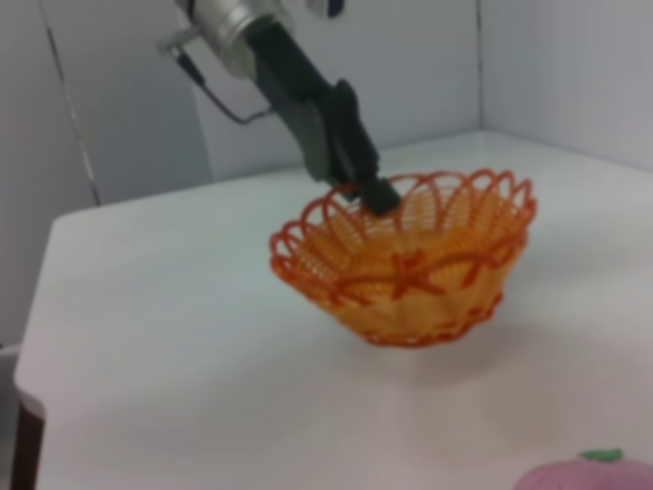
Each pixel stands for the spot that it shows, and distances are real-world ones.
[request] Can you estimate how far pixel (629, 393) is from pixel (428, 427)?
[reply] Approximately 102 mm
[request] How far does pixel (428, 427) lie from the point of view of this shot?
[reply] Approximately 305 mm
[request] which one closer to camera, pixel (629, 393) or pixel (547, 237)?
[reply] Pixel (629, 393)
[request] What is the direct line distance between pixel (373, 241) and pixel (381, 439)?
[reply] Approximately 143 mm
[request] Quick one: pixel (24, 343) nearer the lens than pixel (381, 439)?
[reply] No
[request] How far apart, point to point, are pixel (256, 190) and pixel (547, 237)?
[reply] Approximately 368 mm
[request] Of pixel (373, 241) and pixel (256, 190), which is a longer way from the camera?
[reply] Pixel (256, 190)
